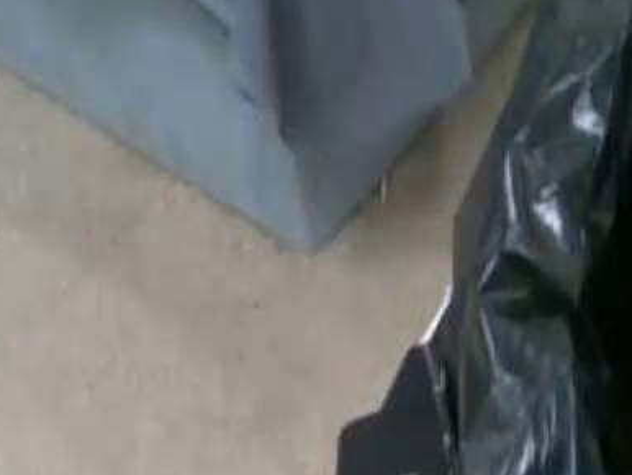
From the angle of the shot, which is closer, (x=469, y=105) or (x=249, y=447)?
(x=249, y=447)

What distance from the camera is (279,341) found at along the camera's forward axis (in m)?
0.623

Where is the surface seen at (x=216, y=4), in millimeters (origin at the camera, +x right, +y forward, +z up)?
(-63, 541, 111)

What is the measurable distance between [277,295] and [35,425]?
0.201 metres

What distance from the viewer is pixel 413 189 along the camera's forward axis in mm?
696

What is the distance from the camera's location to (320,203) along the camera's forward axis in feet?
2.103

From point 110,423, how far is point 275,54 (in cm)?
24.7

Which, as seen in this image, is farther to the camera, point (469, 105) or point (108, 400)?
point (469, 105)

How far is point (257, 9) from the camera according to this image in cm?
50.2

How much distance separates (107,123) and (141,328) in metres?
0.204

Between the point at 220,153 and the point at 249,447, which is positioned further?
the point at 220,153

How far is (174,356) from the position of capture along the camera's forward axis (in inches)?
24.99

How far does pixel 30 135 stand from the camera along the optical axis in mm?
839

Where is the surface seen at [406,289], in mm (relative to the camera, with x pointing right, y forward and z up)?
(72, 632, -31)

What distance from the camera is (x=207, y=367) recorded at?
62.2 centimetres

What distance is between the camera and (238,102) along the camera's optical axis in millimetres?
614

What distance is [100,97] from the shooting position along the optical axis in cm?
77.6

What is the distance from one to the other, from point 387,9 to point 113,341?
0.996 feet

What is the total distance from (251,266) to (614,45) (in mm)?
569

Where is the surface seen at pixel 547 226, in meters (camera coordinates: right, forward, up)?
(0.032, 0.109, 0.001)

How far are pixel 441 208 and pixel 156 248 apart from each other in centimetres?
24.7
